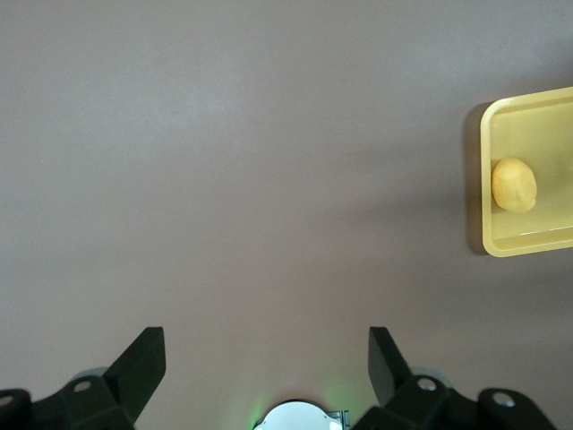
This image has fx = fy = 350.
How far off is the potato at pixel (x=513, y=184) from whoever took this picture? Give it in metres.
Depth: 0.550 metres.
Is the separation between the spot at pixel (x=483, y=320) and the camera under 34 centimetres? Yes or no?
No.
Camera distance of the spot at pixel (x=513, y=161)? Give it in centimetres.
It's 55.7 centimetres away.
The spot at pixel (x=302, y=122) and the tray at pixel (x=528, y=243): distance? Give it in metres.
0.445 metres or so.
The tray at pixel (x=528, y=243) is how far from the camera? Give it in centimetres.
I'd estimate 59.9 centimetres.
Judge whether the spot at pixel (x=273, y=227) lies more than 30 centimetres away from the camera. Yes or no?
Yes.
